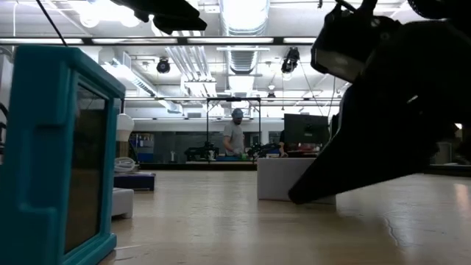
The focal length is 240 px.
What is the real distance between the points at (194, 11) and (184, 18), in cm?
1.7
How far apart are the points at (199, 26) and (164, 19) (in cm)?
6.3
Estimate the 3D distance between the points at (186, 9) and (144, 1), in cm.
5.2
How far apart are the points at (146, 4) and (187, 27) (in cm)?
8.0
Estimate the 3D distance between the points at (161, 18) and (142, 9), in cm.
8.7
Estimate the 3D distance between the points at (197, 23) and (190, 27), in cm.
1.2
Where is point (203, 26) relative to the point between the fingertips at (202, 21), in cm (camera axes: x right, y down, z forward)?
-0.1, -0.5, 2.5
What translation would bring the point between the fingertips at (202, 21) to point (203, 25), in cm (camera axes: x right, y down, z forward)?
-0.1, -0.6, 2.5
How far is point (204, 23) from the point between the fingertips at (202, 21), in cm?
2.5
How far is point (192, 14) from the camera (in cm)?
31.7
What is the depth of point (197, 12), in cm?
31.8
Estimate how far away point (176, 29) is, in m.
0.390
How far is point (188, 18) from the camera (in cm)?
31.8
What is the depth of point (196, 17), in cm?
31.9
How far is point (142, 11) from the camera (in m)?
0.310
